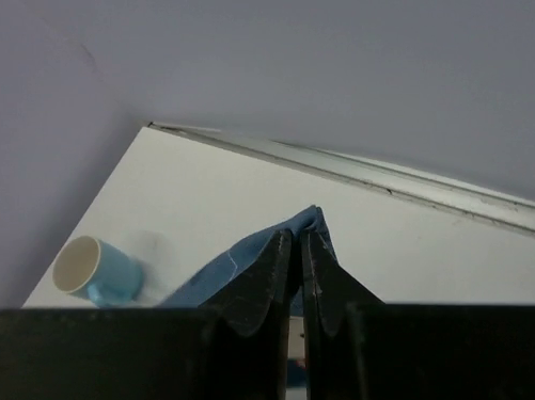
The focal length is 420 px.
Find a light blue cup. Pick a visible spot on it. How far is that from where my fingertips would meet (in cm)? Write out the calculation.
Where the fingertips would meet: pixel (296, 236), depth ≈ 14.9 cm
Light blue cup: pixel (92, 270), depth ≈ 59.4 cm
Ahead = object depth − fingertip depth = 59.4 − 14.9 = 44.5 cm
Right of the fingertips ≈ -29.0 cm
Down from the fingertips ≈ 11.1 cm
Distance = √(ahead² + right² + down²) = √(44.5² + (-29.0)² + 11.1²) = 54.3 cm
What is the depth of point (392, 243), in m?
0.52
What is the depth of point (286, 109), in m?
0.55
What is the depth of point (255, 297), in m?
0.08
